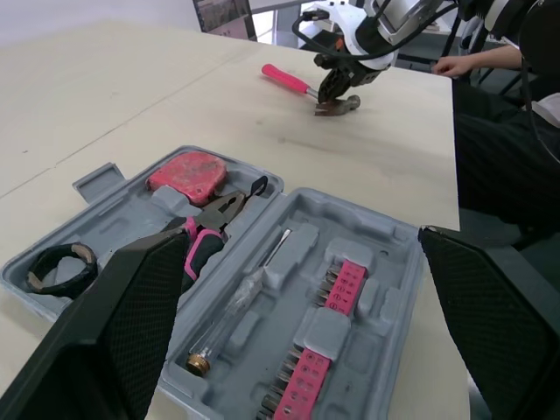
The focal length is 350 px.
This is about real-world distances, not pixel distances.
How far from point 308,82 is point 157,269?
525mm

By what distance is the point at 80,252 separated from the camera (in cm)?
23.6

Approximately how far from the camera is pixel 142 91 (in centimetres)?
49.3

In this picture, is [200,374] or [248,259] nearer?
[200,374]

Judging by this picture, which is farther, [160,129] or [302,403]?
[160,129]

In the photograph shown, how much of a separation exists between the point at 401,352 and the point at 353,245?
85 millimetres

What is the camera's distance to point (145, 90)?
19.55 inches

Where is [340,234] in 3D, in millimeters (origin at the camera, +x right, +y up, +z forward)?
(51, -19, 280)

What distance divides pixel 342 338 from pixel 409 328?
0.138ft

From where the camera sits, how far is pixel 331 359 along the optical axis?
7.41 inches

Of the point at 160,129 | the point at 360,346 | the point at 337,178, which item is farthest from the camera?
the point at 160,129

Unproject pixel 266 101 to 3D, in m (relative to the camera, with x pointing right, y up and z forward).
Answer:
(-0.016, 0.153, 0.486)

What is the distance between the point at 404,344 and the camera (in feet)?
0.703

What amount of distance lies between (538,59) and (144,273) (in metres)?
0.347

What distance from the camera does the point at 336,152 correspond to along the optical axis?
389 millimetres

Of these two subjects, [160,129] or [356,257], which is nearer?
[356,257]

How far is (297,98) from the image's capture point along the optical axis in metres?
0.503

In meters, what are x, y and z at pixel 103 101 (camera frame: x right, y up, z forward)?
(-0.233, 0.147, 0.461)

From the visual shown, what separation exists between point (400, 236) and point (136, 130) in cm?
31.4

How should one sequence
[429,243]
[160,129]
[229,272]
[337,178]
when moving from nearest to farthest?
[429,243] < [229,272] < [337,178] < [160,129]

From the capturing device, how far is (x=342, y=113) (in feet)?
1.537

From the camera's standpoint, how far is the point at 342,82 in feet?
1.431

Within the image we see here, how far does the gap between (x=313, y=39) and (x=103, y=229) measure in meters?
0.321
